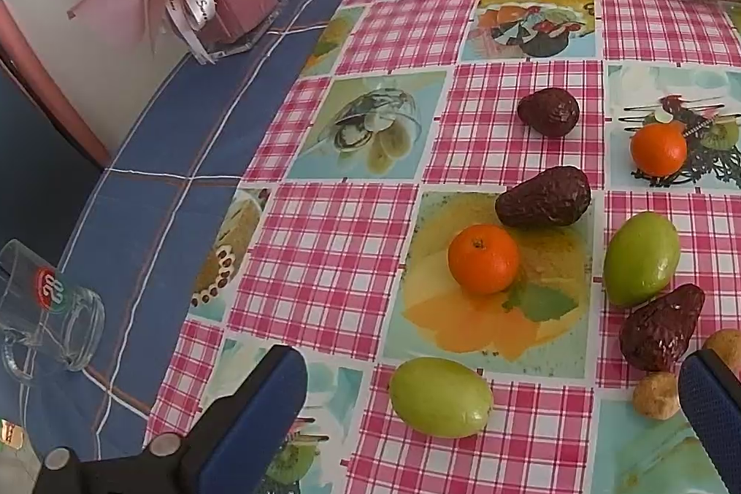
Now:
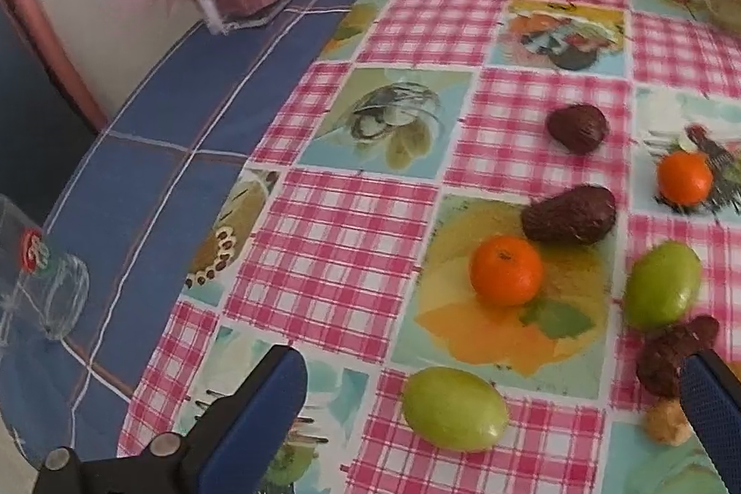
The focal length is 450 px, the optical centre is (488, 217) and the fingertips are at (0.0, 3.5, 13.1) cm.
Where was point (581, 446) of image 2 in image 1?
[570, 426]
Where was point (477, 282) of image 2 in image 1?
[456, 272]
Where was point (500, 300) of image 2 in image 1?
[480, 288]
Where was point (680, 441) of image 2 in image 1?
[668, 414]
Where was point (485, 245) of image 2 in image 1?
[462, 236]
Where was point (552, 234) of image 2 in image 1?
[527, 219]
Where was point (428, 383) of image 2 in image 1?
[411, 374]
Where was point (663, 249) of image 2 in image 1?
[639, 222]
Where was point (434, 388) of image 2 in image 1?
[416, 379]
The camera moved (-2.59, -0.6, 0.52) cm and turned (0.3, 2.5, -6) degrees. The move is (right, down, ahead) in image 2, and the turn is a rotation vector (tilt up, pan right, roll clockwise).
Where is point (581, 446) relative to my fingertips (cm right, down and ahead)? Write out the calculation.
Same point in image 1: (570, 426)
Lens distortion: too large to triangulate
Depth by eye ≈ 20.5 cm
Right of the camera ≈ 4.7 cm
Down from the camera ≈ 11.8 cm
Offset = (right, down, depth) - fingertips = (4.7, 11.8, 20.5) - (0.0, 3.5, 13.1) = (4.7, 8.3, 7.4) cm
If I closed now, would that point be between the fingertips? no
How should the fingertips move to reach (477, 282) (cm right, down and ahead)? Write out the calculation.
Same point in image 1: (456, 272)
Lens distortion: small
With the camera's turn undone = (456, 272) rotated by (-0.3, -2.5, 6) degrees = (430, 270)
Disparity in x = 430 - 477 = -47 px
Pixels from centre = 430 - 488 = -58 px
Depth = (focal length * move right - pixels from centre * move ahead) / disparity = (450 * (-2.59) - (-58) * 0.52) / (-47) = (-1165.5 - (-30.16)) / (-47) = -1135.34 / (-47) = 24.2 cm
Right of the camera = (x - centre x) * depth / focal length = (477 - 488) * 24.2 / 450 = -0.6 cm
Down from the camera = (y - centre y) * depth / focal length = (282 - 217) * 24.2 / 450 = 3.5 cm
Offset = (right, down, depth) - fingertips = (-0.6, 3.5, 24.2) - (0.0, 3.5, 13.1) = (-0.6, 0.0, 11.1) cm
If I closed now, would that point be between the fingertips? no
